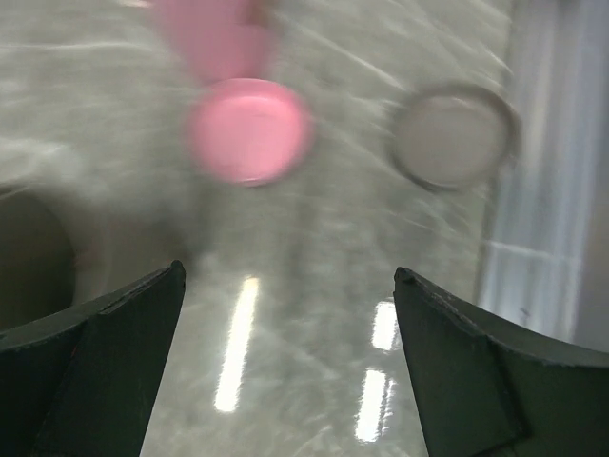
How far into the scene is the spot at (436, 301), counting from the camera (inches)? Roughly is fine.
4 in
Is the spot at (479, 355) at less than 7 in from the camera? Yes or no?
Yes
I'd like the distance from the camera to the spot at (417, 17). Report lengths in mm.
392 mm
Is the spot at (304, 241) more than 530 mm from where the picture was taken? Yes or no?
No
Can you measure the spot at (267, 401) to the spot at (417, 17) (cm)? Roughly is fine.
42 cm
